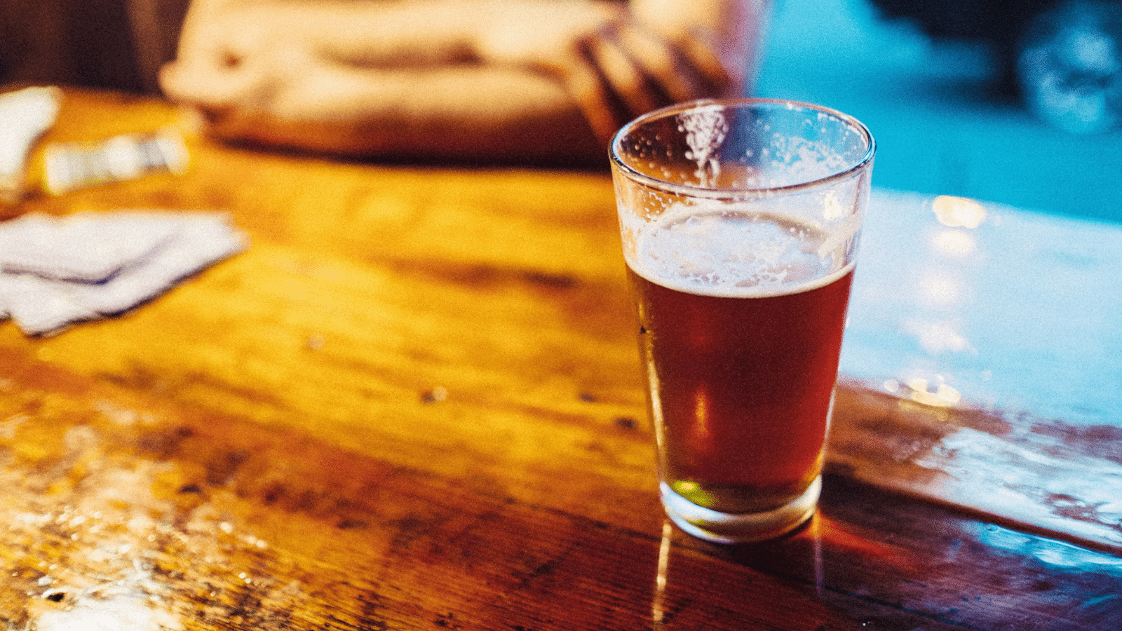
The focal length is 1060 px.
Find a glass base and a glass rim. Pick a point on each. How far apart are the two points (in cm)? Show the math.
Glass base: at (740, 521), depth ≈ 38.6 cm
Glass rim: at (736, 190), depth ≈ 32.8 cm
Gap in the image plane ≈ 11.4 cm
Depth gap = 38.6 - 32.8 = 5.8 cm
Total distance = sqrt(gap in the image plane^2 + depth gap^2) = sqrt(11.4^2 + 5.8^2) = 12.8 cm
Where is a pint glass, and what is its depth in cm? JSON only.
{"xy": [740, 298], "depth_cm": 34.8}
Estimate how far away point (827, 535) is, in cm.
38.8
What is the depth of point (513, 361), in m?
0.508
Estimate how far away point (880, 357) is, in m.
0.490
